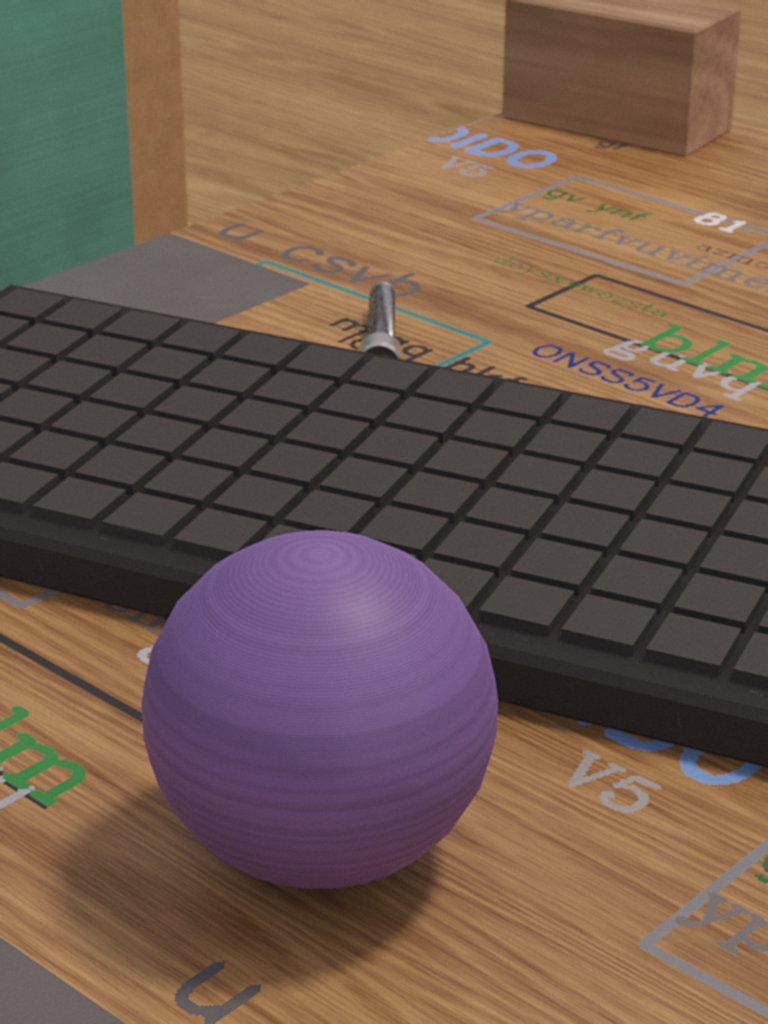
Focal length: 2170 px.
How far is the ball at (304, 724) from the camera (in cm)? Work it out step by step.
Actual span ~ 6.5 cm
Edge pixels: (193, 836), (445, 585)
Apparent span = sqrt((445 - 193)**2 + (836 - 585)**2) = 356 px
Distance = focal length * actual span / apparent span = 2170 * 6.5 / 356 = 39.6 cm
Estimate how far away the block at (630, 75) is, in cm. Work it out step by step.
Actual span ~ 8.6 cm
Edge pixels: (503, 72), (735, 79)
Apparent span = sqrt((735 - 503)**2 + (79 - 72)**2) = 232 px
Distance = focal length * actual span / apparent span = 2170 * 8.6 / 232 = 80.4 cm
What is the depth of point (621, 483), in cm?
52.3
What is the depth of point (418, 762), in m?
0.380
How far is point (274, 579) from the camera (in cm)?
38.6
